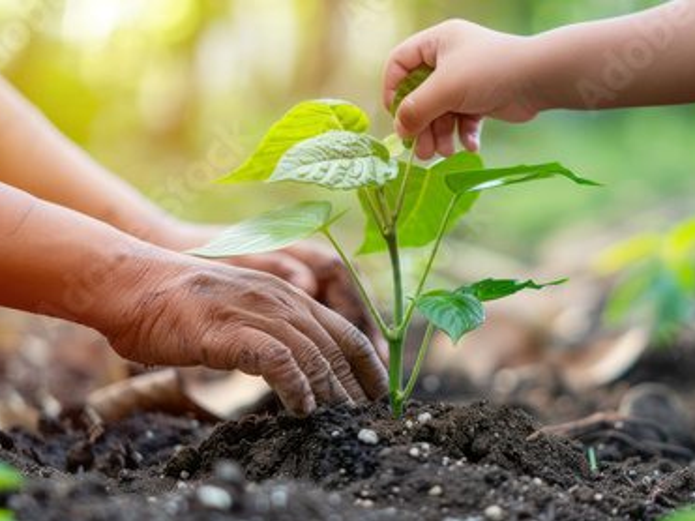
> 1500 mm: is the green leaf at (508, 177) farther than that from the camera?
No
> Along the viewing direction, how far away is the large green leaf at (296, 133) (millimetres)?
About 778 mm
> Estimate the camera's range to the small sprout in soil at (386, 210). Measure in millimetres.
About 789 mm
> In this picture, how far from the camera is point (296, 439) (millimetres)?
About 760 mm
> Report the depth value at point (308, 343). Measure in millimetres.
About 752 mm
